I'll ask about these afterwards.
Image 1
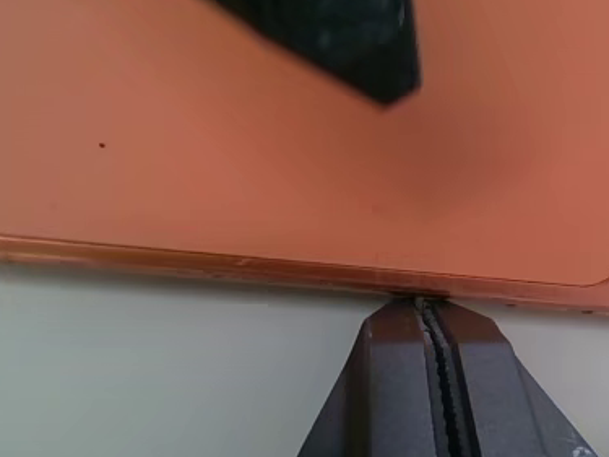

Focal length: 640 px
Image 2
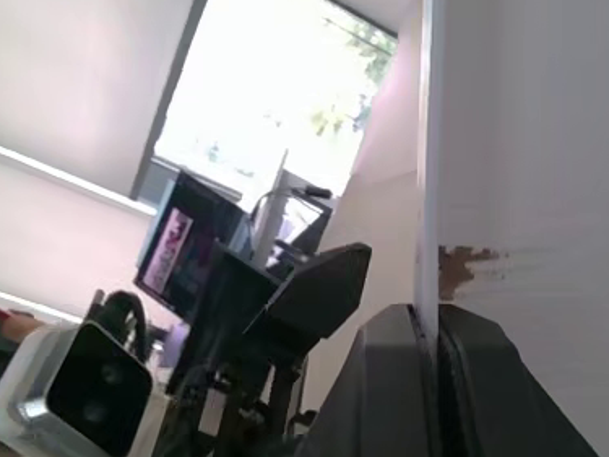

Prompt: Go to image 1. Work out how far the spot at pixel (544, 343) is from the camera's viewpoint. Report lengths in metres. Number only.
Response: 0.102

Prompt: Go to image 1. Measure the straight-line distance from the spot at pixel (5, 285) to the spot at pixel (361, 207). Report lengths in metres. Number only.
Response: 0.050

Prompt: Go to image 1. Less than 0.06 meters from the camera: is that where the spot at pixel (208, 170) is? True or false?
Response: false

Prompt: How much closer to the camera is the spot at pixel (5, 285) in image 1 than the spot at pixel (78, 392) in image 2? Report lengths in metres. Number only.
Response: 0.131

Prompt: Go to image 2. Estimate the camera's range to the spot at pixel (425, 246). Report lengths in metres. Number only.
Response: 0.093

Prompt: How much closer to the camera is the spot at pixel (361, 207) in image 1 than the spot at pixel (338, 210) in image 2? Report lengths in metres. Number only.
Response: 0.706

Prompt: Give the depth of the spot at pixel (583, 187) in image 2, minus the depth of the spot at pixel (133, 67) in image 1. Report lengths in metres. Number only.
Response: 0.031

